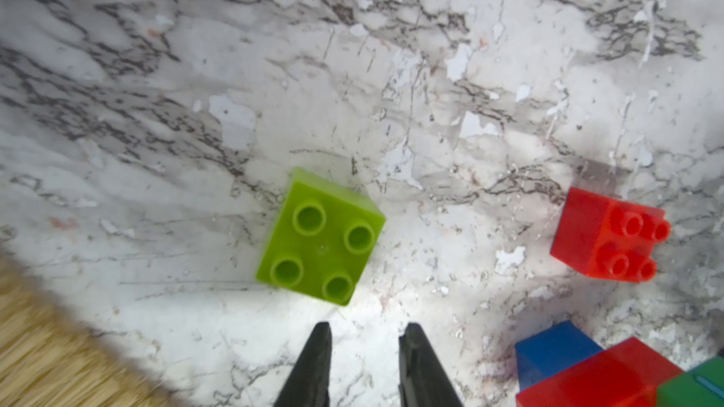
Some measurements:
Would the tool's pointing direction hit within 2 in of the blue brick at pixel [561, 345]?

Nope

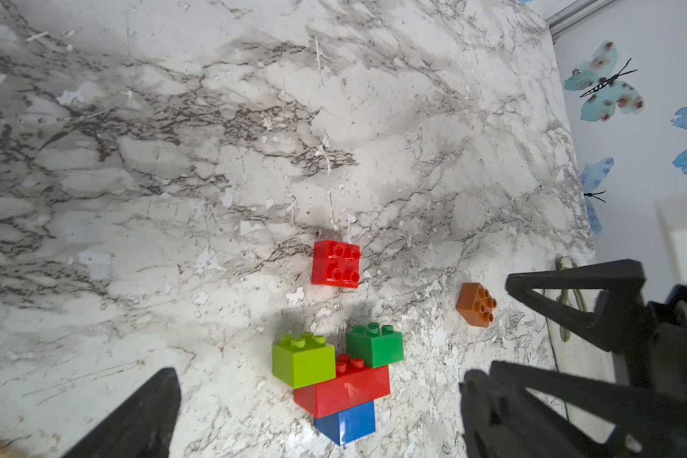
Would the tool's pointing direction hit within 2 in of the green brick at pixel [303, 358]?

Nope

